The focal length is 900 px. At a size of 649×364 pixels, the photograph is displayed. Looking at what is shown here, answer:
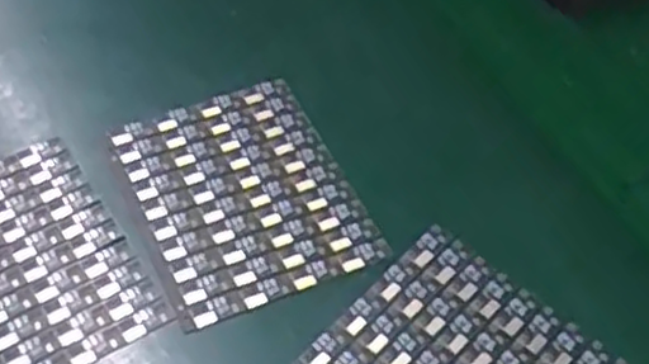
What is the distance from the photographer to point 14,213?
34.0cm

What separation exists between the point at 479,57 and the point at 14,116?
0.689 ft

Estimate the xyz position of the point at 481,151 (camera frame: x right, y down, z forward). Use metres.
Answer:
(0.066, -0.013, 0.391)

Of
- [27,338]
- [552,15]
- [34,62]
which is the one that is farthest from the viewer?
[552,15]

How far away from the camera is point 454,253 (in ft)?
1.15

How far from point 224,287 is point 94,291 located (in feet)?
0.16

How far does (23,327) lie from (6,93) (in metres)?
0.11

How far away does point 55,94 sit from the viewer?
1.246 feet

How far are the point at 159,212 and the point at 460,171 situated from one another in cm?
12.5

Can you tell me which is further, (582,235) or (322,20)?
(322,20)

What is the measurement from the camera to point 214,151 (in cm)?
36.8

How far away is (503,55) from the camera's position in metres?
0.43

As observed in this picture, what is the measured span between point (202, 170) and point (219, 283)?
0.176ft

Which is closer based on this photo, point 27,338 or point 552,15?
point 27,338

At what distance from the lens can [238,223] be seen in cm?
34.8

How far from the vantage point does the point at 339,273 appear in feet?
1.11

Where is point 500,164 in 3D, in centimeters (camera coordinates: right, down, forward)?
(7.3, -0.7, 38.7)

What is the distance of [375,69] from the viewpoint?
0.41 meters

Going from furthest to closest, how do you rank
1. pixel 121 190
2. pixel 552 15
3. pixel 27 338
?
pixel 552 15 → pixel 121 190 → pixel 27 338

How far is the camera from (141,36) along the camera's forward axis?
16.07 inches

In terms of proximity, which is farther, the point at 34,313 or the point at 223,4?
the point at 223,4

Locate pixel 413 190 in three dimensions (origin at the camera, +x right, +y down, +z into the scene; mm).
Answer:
(36, 4, 367)

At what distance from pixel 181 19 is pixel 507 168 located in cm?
16.0
